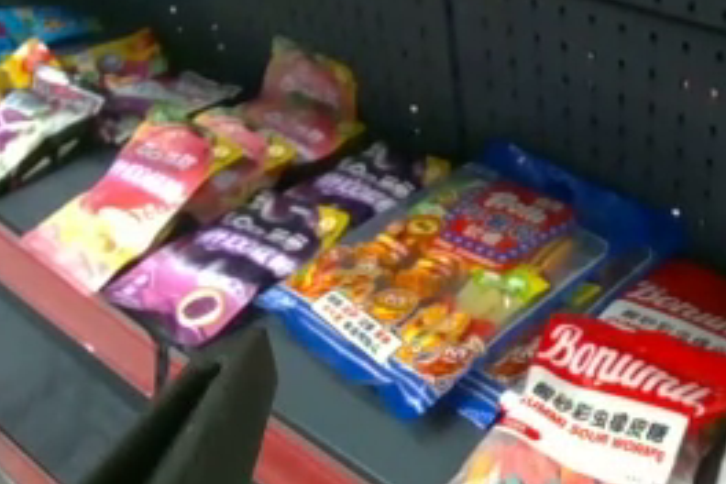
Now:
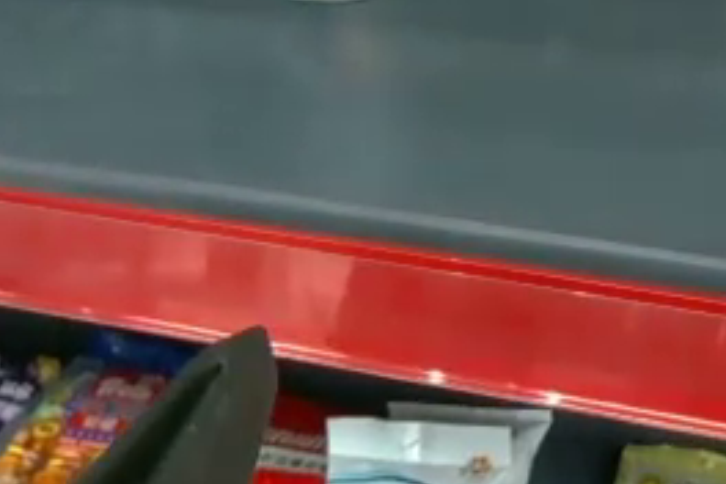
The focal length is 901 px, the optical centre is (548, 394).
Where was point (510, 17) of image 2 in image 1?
out of view
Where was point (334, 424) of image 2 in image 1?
out of view
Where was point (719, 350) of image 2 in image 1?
out of view
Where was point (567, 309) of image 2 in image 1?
out of view
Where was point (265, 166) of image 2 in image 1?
out of view
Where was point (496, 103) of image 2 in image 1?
out of view
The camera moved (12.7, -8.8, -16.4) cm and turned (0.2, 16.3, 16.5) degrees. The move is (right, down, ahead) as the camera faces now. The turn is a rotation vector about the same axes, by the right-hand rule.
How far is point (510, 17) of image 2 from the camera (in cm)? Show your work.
In image 1: out of view, so can't triangulate
Depth by eye ≈ 37.7 cm
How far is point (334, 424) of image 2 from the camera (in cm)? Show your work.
In image 1: out of view, so can't triangulate
Depth by eye ≈ 67.8 cm
